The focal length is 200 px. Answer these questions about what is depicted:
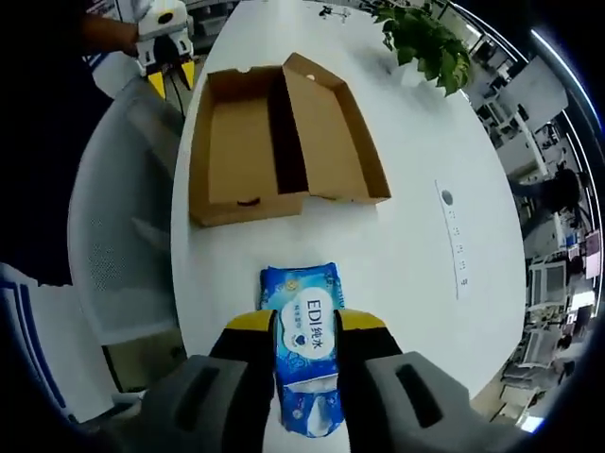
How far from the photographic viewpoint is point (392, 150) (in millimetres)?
401

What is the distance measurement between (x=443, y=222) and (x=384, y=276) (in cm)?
21.3

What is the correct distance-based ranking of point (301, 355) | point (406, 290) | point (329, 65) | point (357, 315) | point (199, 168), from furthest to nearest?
1. point (329, 65)
2. point (406, 290)
3. point (199, 168)
4. point (301, 355)
5. point (357, 315)

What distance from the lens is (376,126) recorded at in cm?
41.3

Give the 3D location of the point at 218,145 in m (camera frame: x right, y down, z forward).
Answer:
(-0.161, -0.148, 0.336)

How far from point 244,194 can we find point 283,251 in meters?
0.11

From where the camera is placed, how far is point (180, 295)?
26.6 centimetres

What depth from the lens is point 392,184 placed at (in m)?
0.38

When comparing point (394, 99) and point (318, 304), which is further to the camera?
point (394, 99)

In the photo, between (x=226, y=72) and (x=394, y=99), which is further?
(x=394, y=99)

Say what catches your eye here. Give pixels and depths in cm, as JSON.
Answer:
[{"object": "white table", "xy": [425, 255], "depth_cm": 34.9}]

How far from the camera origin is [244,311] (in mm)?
278

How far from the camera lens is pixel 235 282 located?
0.29 meters

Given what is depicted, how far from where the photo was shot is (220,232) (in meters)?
0.30

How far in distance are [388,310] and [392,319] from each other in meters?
0.02

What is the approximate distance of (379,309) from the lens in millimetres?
309

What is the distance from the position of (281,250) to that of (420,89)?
748 millimetres

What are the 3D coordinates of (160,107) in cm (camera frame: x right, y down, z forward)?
(-30.1, -24.5, 28.4)
